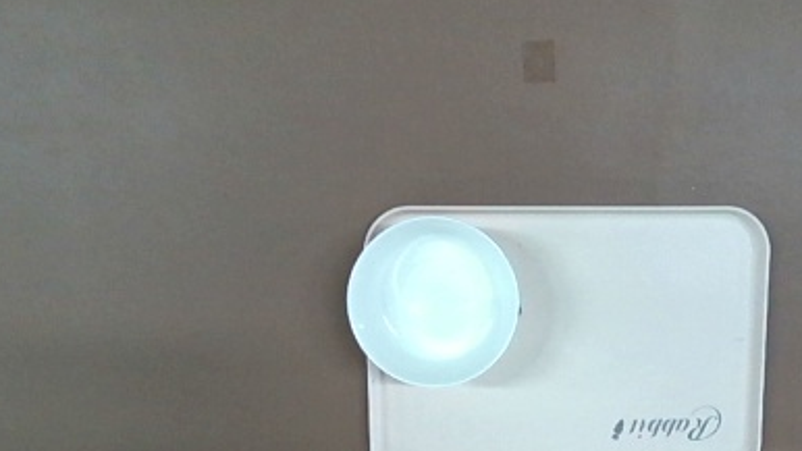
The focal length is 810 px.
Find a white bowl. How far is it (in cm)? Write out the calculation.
Position in the image: (433, 285)
Endpoints: (348, 301), (518, 301)
Span in the image = 518 - 348 = 170 px
Real span ≈ 12.0 cm
Depth = focal length × real span / span in the image = 810 × 12.0 / 170 = 57.2 cm
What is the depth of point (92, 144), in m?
0.586
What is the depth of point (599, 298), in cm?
61.9
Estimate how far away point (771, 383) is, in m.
0.636
